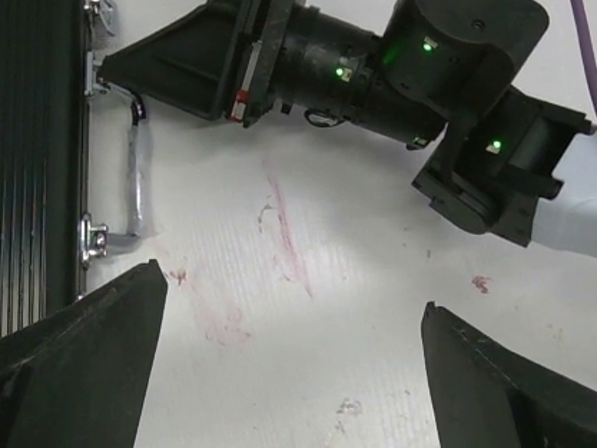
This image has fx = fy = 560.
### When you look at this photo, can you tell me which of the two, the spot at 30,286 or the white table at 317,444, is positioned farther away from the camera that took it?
white table at 317,444

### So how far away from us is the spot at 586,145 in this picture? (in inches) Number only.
12.1

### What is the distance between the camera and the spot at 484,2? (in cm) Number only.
26.5

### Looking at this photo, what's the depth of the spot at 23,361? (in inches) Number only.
3.3

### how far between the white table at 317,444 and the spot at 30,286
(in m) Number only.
0.212

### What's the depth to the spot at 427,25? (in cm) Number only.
26.2

